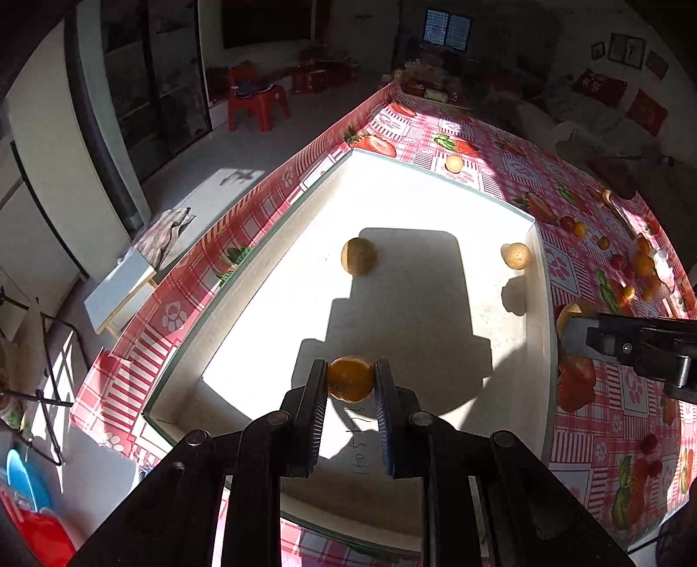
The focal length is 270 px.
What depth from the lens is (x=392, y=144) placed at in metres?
0.347

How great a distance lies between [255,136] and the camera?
1.538 metres

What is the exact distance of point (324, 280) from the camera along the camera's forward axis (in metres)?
0.190

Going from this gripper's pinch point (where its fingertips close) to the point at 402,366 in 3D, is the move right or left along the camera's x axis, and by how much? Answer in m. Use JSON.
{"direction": "right", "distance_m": 0.032}

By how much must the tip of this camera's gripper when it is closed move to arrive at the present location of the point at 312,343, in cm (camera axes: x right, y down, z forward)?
(-2.4, -0.7, 3.2)

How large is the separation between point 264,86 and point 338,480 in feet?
7.349

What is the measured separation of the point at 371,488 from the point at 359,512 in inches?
0.63

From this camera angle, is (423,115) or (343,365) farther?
(423,115)

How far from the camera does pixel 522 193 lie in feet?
1.039

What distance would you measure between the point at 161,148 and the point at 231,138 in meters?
0.522

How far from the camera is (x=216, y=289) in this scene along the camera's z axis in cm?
16.6

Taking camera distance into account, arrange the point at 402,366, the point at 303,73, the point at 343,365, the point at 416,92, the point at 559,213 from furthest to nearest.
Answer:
1. the point at 303,73
2. the point at 416,92
3. the point at 559,213
4. the point at 402,366
5. the point at 343,365

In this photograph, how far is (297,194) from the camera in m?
0.230

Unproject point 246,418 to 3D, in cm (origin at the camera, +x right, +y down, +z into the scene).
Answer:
(-5.9, 6.7, 13.2)

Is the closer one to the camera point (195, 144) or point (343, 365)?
point (343, 365)

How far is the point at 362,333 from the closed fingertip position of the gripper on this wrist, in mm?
41

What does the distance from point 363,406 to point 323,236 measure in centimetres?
13.7

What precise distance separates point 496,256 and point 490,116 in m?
3.202

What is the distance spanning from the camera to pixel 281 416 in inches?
3.06

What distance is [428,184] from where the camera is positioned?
9.58 inches

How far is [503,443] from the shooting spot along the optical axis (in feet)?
0.202

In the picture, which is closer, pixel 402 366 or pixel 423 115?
pixel 402 366

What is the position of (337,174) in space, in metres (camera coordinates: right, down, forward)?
(-0.013, -0.117, 0.236)

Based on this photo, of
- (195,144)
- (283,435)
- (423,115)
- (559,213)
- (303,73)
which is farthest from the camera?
(303,73)

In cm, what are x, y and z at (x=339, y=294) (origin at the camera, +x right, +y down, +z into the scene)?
(-0.8, -0.3, 18.4)

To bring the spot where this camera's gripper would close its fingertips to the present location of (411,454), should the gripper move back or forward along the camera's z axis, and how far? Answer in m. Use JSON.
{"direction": "back", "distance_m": 0.062}

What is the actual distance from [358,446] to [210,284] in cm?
13.6
